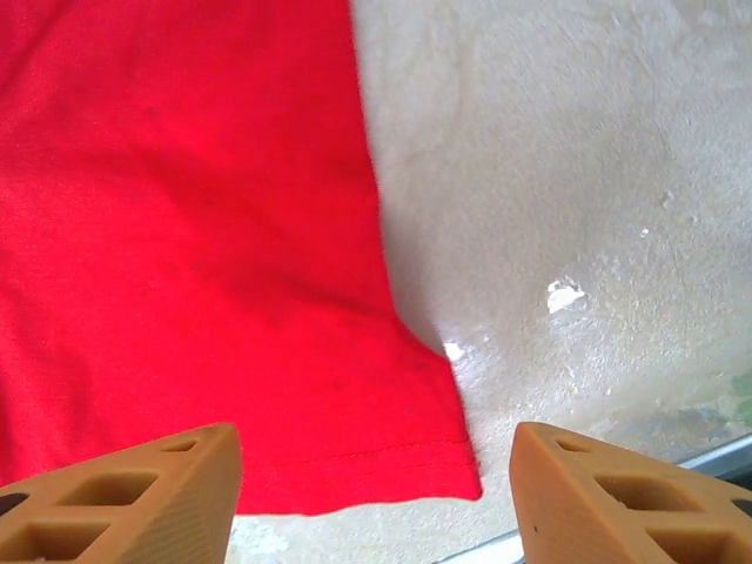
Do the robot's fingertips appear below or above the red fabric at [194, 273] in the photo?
The robot's fingertips appear below the red fabric at [194, 273] in the photo.
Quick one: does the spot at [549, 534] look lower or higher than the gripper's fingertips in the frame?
The spot at [549, 534] is lower in the frame.
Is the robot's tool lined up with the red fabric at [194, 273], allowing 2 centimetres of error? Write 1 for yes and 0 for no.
0
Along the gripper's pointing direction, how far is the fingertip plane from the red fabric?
The red fabric is 5.7 centimetres ahead.
